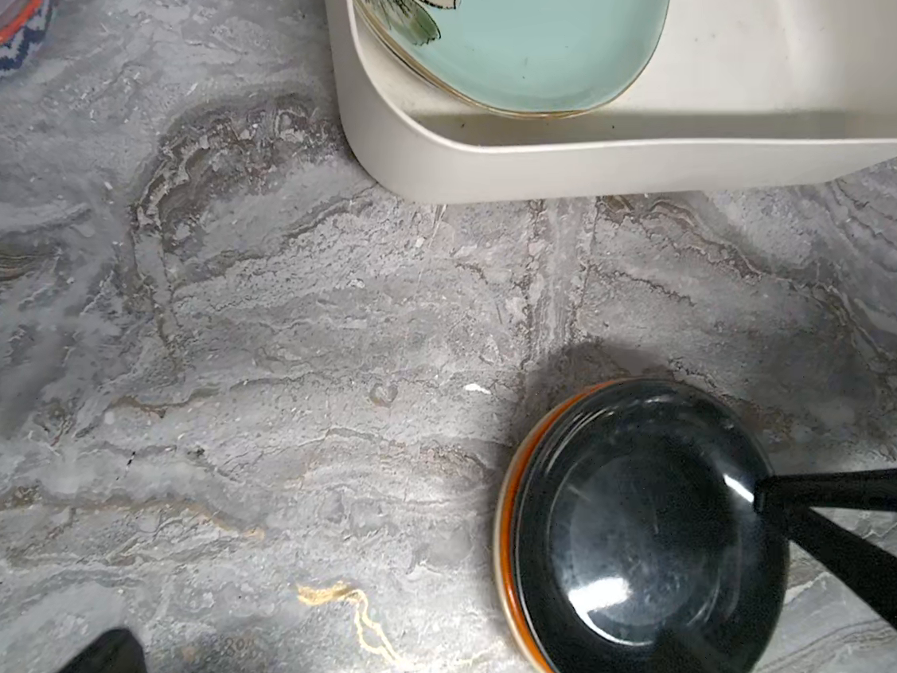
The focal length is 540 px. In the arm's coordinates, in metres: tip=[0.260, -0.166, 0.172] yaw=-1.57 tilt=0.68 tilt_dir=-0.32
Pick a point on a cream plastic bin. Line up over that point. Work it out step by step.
Cream plastic bin: pixel (558, 166)
Going straight down, the gripper lands at: (309, 538)
Gap right in the picture ≈ 0.100 m
Gap up in the picture ≈ 0.154 m
Picture right, in the arm's axes = (cos(yaw), sin(yaw)) = (cos(-1.57), sin(-1.57)) = (0.001, -1.000)
Picture up, in the arm's axes = (-sin(yaw), cos(yaw)) = (1.000, 0.001)
Move = gap right · picture right + gap up · picture up = 0.100 · (0.001, -1.000) + 0.154 · (1.000, 0.001) = (0.154, -0.100) m
Goal = tip + move = (0.260, -0.166) + (0.154, -0.100) = (0.414, -0.266) m
Distance to move = √(0.154² + (-0.100)²) = 0.184 m
Lined up before the move (within 0.02 m)? 0.184 ≥ 0.02, so no
